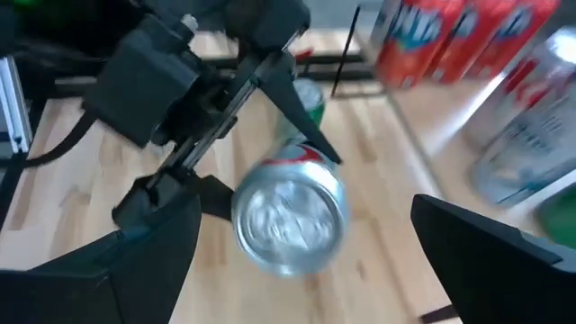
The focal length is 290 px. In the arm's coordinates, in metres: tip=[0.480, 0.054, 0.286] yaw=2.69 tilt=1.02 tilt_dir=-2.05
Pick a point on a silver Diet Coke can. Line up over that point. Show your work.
Silver Diet Coke can: pixel (291, 214)
Going straight down, the gripper lands at: (298, 267)
Offset right in the image: about -0.005 m
Offset up in the image: about 0.022 m
Image right, in the arm's axes = (cos(yaw), sin(yaw)) = (cos(2.69), sin(2.69)) = (-0.900, 0.436)
Image up, in the arm's axes = (-sin(yaw), cos(yaw)) = (-0.436, -0.900)
Move = offset right * image right + offset up * image up = -0.005 * (-0.900, 0.436) + 0.022 * (-0.436, -0.900) = (-0.005, -0.022) m
Goal = tip + move = (0.480, 0.054) + (-0.005, -0.022) = (0.475, 0.032) m
Length of the move = sqrt((-0.005)^2 + (-0.022)^2) = 0.023 m
Lined up before the move (within 0.02 m)? 0.023 >= 0.02, so no
